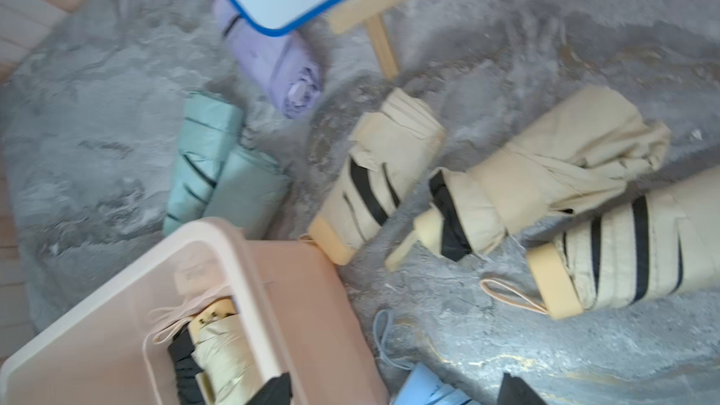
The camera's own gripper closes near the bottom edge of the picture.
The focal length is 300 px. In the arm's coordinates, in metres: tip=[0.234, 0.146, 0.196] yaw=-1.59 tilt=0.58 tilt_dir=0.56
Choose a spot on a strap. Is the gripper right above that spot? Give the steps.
Strap: at (530, 306)
Going straight down, the gripper lands at: (467, 286)
Gap right in the picture ≈ 0.052 m
Gap up in the picture ≈ -0.009 m
Picture right, in the arm's axes = (cos(yaw), sin(yaw)) = (cos(-1.59), sin(-1.59)) = (-0.019, -1.000)
Picture up, in the arm's axes = (-sin(yaw), cos(yaw)) = (1.000, -0.019)
Move = gap right × picture right + gap up × picture up = 0.052 × (-0.019, -1.000) + (-0.009) × (1.000, -0.019) = (-0.010, -0.052) m
Goal = tip + move = (0.234, 0.146) + (-0.010, -0.052) = (0.224, 0.094) m
Distance to move = √((-0.010)² + (-0.052)²) = 0.053 m
Lined up (within 0.02 m)? 0.053 ≥ 0.02, so no
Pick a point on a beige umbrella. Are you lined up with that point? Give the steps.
Beige umbrella: at (571, 162)
Going straight down, the gripper lands at: (467, 286)
Gap right in the picture ≈ 0.073 m
Gap up in the picture ≈ 0.090 m
Picture right, in the arm's axes = (cos(yaw), sin(yaw)) = (cos(-1.59), sin(-1.59)) = (-0.019, -1.000)
Picture up, in the arm's axes = (-sin(yaw), cos(yaw)) = (1.000, -0.019)
Move = gap right × picture right + gap up × picture up = 0.073 × (-0.019, -1.000) + 0.090 × (1.000, -0.019) = (0.089, -0.075) m
Goal = tip + move = (0.234, 0.146) + (0.089, -0.075) = (0.323, 0.071) m
Distance to move = √(0.089² + (-0.075)²) = 0.116 m
Lined up (within 0.02 m)? 0.116 ≥ 0.02, so no
